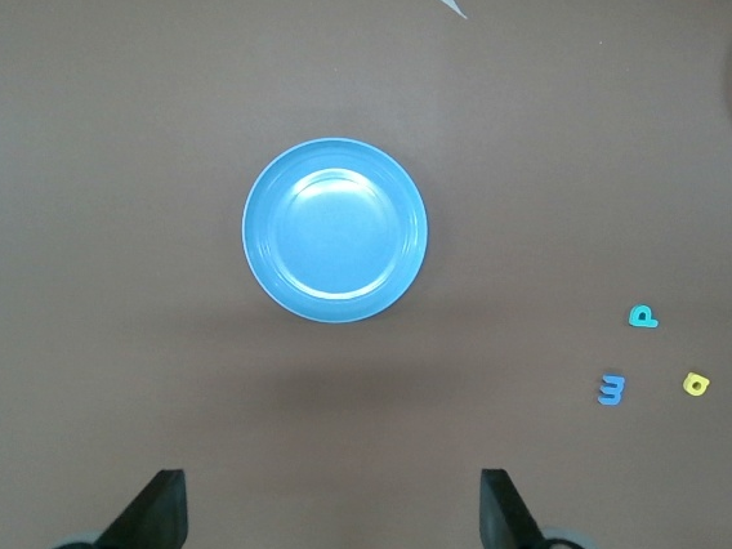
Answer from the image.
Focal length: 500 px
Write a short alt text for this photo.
Overhead view of a shiny tabletop item and a few small colourful character shapes on a plain brownish-grey surface.
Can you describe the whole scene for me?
A round blue plate sits on a plain brownish-grey surface, with three small colourful pieces shaped like letters or numbers off to the right. Two dark gripper fingers show at the bottom edge, and a bit of something pale pokes in at the top.
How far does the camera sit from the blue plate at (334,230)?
554 millimeters
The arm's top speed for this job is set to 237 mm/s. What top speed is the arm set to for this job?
The arm's top speed is set to 237 mm/s.
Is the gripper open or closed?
It is open.
